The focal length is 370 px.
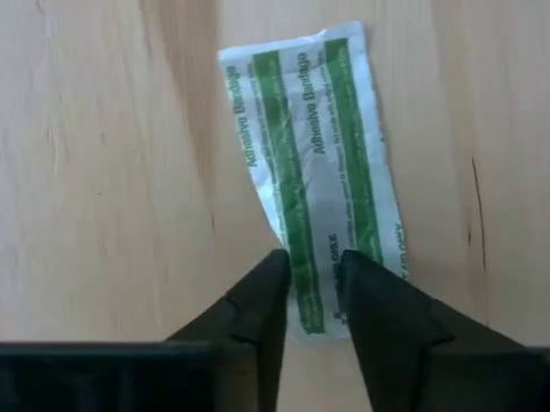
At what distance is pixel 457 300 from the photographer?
90mm

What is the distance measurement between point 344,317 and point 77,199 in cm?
7.2

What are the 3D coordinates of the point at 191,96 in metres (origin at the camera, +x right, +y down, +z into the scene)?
(-0.017, -0.023, 0.077)

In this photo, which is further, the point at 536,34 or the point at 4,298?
the point at 4,298

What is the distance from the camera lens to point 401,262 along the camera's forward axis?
0.084 meters

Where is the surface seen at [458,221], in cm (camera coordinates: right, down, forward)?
(4.3, 0.4, 8.6)

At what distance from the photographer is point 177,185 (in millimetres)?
80

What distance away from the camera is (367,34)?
0.075 m

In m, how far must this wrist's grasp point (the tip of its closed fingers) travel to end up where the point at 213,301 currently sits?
0.036

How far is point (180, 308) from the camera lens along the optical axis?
92mm

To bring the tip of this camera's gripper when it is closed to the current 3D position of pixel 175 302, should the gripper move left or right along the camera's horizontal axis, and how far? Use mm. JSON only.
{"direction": "left", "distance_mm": 37}

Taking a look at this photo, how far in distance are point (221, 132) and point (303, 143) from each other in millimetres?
18

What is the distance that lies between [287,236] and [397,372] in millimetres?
36

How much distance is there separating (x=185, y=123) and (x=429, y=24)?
0.175ft

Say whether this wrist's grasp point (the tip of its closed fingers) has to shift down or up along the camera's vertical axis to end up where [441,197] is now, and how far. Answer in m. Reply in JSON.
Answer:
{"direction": "up", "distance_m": 0.022}

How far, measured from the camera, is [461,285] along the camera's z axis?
0.088 meters

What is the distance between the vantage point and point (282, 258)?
0.301ft

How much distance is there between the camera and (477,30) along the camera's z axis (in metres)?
0.073

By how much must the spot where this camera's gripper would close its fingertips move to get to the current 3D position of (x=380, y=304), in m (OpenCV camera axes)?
(0.010, 0.000, -0.033)

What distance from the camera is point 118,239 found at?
9.0cm

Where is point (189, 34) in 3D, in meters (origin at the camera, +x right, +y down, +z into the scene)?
(-0.017, -0.035, 0.076)

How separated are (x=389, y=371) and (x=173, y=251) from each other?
0.052 meters
